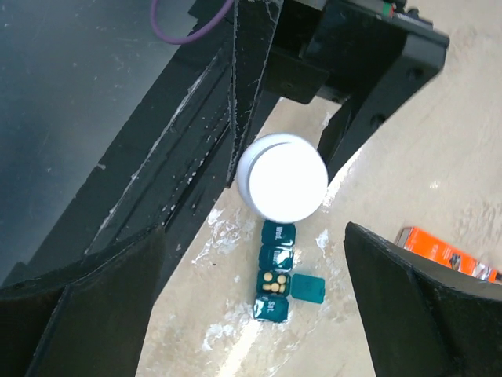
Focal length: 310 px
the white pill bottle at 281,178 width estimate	4.7 cm
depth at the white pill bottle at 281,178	14.7 cm
